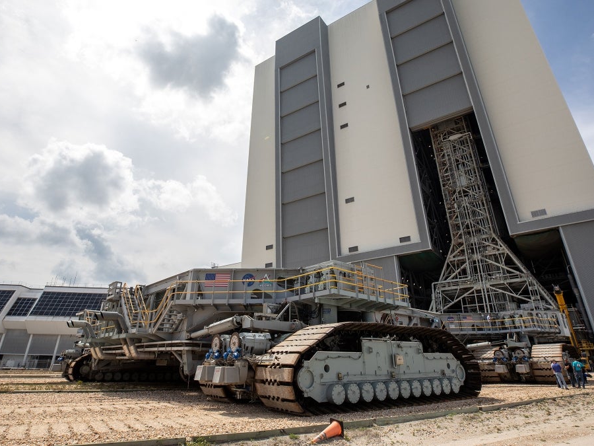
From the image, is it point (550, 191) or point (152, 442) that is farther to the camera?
point (550, 191)

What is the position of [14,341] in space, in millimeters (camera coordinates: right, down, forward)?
(-30693, 12925, 38332)

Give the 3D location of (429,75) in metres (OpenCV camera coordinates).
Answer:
(12.44, -13.85, 33.74)

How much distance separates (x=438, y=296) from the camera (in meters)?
31.6

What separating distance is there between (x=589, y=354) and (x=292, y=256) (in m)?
25.1

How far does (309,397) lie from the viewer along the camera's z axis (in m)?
7.84

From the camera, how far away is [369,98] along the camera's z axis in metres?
37.2

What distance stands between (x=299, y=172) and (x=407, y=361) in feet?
102

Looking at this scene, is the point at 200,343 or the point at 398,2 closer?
the point at 200,343

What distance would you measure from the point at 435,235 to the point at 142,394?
2916cm

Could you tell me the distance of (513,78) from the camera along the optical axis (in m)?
29.7

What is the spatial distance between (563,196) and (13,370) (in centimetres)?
4733

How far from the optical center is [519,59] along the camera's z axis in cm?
2977

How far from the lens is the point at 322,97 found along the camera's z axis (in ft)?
132

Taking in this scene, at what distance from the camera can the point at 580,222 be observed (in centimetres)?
2444

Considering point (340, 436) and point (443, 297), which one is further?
point (443, 297)

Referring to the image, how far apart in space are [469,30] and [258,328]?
34786 mm

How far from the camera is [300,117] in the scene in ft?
137

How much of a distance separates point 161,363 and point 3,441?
10146 millimetres

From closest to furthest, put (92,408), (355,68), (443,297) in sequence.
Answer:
(92,408)
(443,297)
(355,68)

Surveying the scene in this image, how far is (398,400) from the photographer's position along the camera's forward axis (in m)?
9.73

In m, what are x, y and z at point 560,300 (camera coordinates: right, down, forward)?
(19.77, 5.82, 27.10)

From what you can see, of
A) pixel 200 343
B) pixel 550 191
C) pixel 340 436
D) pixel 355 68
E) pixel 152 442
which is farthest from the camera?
pixel 355 68
